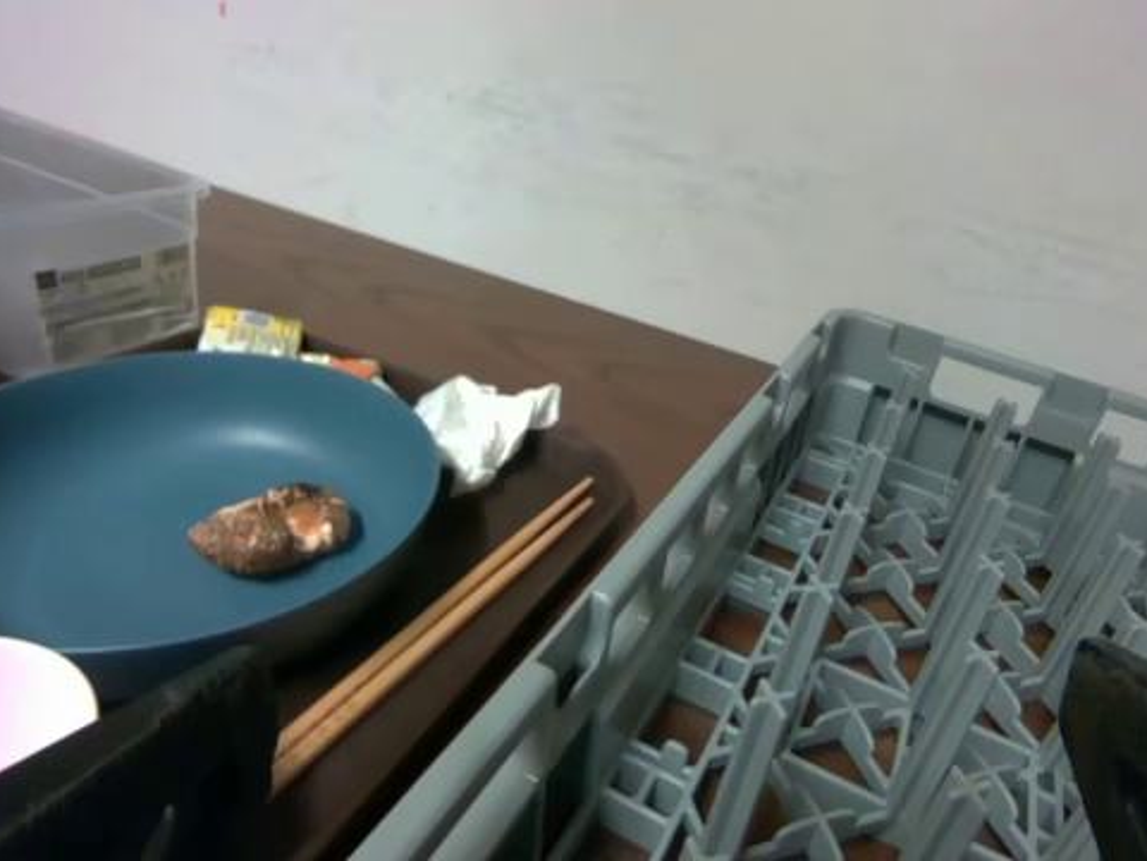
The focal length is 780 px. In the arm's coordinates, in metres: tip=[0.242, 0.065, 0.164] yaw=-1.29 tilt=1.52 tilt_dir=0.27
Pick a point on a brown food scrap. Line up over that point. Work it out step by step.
Brown food scrap: pixel (280, 527)
Spot straight below the gripper: below the picture
Offset right in the picture: about -0.145 m
Offset up in the picture: about 0.200 m
Picture right, in the arm's axes = (cos(yaw), sin(yaw)) = (cos(-1.29), sin(-1.29)) = (0.277, -0.961)
Picture up, in the arm's axes = (-sin(yaw), cos(yaw)) = (0.961, 0.277)
Move = offset right * picture right + offset up * picture up = -0.145 * (0.277, -0.961) + 0.200 * (0.961, 0.277) = (0.152, 0.195) m
Target = tip + move = (0.242, 0.065) + (0.152, 0.195) = (0.394, 0.260) m
Length of the move = sqrt(0.152^2 + 0.195^2) = 0.247 m
Lined up before the move (within 0.02 m)? 0.247 >= 0.02, so no
